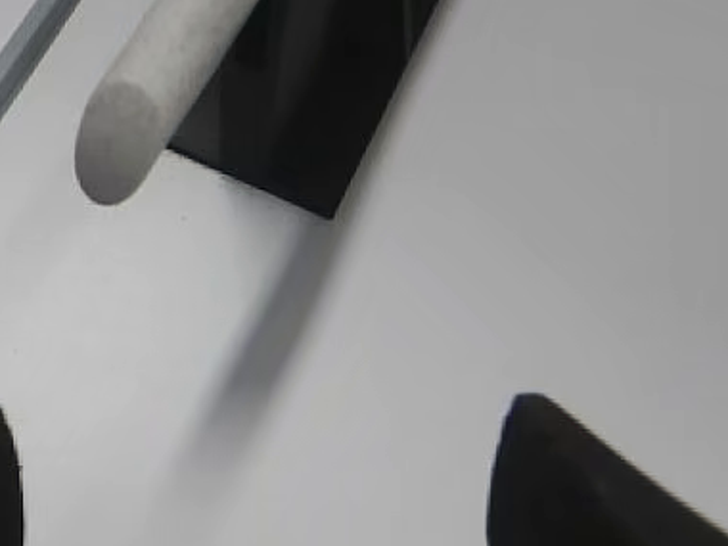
Projected onto the approach axis, the distance from the fingertips to the black stand at pixel (324,50) comes to 0.246 m.
The black stand at pixel (324,50) lies to the gripper's right.
Relative to where the jaws point in the wrist view, the black stand at pixel (324,50) is 0.009 m up.
